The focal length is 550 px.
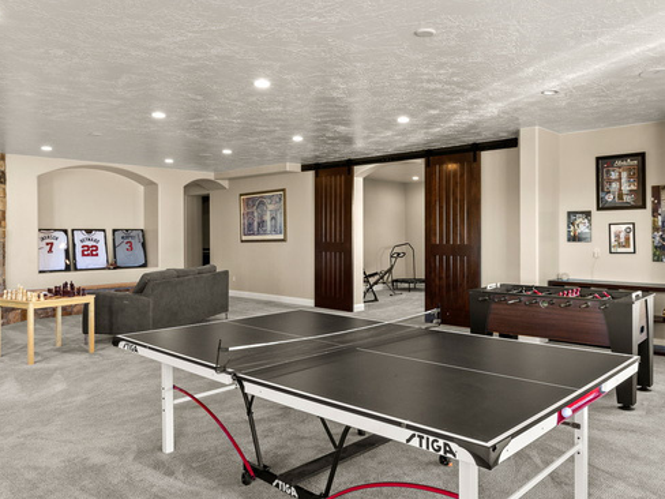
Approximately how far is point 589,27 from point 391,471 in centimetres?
285

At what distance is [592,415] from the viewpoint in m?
3.92

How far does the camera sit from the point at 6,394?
494cm

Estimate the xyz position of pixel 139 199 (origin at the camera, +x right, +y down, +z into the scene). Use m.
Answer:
(-3.66, -0.98, 11.12)

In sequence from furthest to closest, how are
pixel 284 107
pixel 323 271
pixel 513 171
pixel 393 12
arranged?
1. pixel 323 271
2. pixel 513 171
3. pixel 284 107
4. pixel 393 12

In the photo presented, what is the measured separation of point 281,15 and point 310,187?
6.82m

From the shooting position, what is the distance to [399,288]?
12.6 metres

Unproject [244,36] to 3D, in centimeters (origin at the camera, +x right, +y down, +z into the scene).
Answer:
(-54, -135, 353)

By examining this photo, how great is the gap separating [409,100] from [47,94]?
10.7 feet

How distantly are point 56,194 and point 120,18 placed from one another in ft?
25.4

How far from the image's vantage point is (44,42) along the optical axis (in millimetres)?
3776

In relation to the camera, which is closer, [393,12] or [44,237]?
[393,12]

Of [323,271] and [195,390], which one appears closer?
[195,390]

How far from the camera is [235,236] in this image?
1151cm

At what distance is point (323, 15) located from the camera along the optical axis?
3.15 meters

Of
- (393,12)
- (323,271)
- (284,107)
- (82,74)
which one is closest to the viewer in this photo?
(393,12)

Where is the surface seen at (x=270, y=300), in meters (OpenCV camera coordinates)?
(-1.12, 0.95, 10.71)

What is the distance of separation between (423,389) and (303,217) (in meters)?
8.08

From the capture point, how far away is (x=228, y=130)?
22.4 ft

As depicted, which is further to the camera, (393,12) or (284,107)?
(284,107)

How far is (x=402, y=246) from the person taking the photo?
43.8 ft

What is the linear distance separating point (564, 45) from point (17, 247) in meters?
8.58

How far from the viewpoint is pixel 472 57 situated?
3.87 metres
